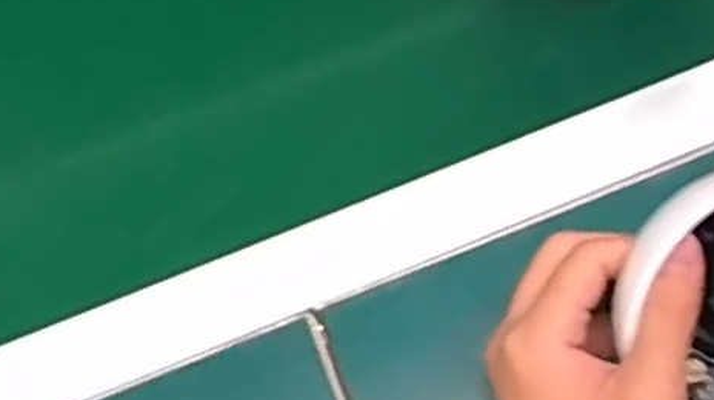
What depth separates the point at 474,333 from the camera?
52.7cm

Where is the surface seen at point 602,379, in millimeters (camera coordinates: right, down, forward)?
(90, 65, 372)

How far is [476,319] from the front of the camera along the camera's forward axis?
0.525 meters

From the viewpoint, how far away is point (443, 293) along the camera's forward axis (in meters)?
0.527

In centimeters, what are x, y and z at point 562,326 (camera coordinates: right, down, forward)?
(7.7, 4.8, 38.4)

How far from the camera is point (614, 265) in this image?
15.66 inches

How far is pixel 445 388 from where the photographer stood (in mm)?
524

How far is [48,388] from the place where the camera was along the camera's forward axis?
0.468m

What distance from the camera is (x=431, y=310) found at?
525 millimetres

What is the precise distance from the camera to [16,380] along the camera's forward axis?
47.3 cm

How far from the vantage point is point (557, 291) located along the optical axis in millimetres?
392

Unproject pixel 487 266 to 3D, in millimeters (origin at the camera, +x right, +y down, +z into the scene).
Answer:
(66, 34, 522)
